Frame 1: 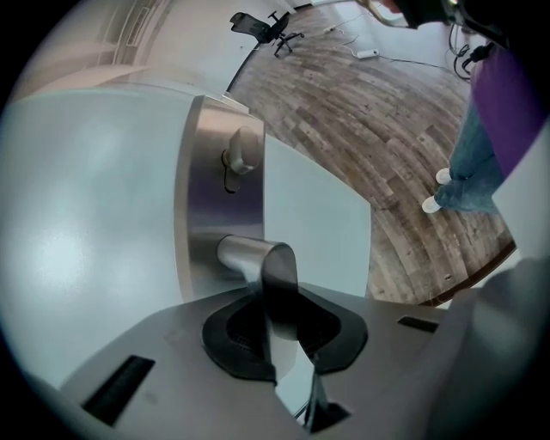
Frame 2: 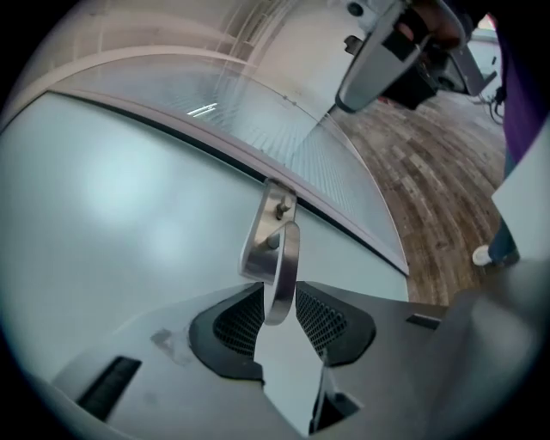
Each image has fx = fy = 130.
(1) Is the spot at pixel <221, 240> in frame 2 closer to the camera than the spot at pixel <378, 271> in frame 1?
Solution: Yes.
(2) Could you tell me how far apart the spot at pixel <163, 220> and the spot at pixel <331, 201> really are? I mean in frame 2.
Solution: 0.37m.
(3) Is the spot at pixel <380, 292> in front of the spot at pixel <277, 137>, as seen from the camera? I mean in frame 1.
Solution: Yes.
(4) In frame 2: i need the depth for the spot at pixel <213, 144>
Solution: 0.22m.
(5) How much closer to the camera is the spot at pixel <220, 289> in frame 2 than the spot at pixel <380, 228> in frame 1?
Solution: 0.61m.
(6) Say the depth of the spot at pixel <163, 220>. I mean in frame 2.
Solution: 0.14m.
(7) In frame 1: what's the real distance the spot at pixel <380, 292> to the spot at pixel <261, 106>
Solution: 2.68m.
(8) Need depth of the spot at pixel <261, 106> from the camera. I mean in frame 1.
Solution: 1.66m.
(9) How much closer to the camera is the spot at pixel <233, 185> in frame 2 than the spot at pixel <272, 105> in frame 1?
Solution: 1.26m.
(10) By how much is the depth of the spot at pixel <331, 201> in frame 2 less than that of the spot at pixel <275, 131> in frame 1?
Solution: 1.11m.
